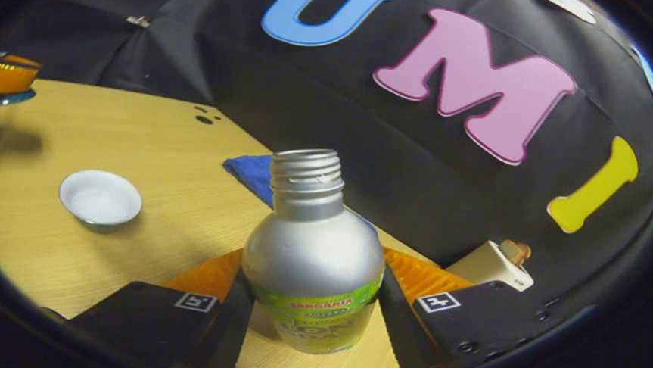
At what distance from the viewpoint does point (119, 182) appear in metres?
0.17

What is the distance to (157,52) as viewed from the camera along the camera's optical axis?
0.46 metres

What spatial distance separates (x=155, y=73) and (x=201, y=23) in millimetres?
221

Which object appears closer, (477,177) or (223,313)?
(223,313)

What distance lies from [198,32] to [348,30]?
1.316ft

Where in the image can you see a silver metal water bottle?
(313,254)

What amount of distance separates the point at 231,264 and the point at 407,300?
0.09 meters

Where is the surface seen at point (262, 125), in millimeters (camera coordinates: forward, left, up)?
(590, 165, 171)

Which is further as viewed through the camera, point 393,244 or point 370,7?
point 393,244

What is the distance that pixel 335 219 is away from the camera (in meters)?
0.10

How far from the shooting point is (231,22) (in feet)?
1.45

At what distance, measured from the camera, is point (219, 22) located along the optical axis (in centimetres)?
43.6

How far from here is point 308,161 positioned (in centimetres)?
8.9

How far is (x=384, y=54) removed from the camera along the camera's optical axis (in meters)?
0.41

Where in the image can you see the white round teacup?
[101, 198]

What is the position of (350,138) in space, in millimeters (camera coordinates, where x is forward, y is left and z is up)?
(512, -53, 112)

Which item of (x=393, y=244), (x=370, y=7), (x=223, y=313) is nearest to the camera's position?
(x=223, y=313)

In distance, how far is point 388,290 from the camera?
3.88 inches

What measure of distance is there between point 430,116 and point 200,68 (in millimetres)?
607
